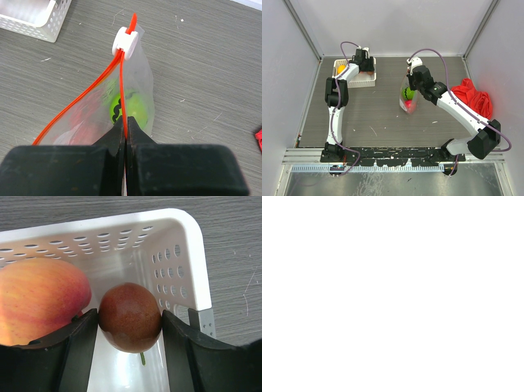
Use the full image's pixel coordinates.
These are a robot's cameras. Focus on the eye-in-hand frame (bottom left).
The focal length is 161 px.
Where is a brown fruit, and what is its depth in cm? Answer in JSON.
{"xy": [128, 316], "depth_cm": 11.5}
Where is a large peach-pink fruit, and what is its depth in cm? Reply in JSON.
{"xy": [41, 298], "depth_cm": 9.1}
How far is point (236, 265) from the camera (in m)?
0.190
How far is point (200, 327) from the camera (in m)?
0.102
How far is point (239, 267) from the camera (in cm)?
19.1
